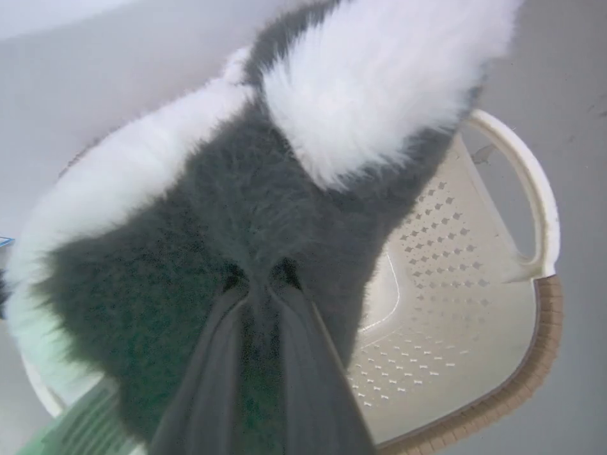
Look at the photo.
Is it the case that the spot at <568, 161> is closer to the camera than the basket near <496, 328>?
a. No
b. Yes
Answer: a.
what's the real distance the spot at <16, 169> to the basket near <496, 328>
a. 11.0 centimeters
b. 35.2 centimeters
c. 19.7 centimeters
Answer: b.
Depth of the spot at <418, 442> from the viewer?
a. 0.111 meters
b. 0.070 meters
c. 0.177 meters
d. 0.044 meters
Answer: c.
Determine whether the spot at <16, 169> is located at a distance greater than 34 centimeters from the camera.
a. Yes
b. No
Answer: b.
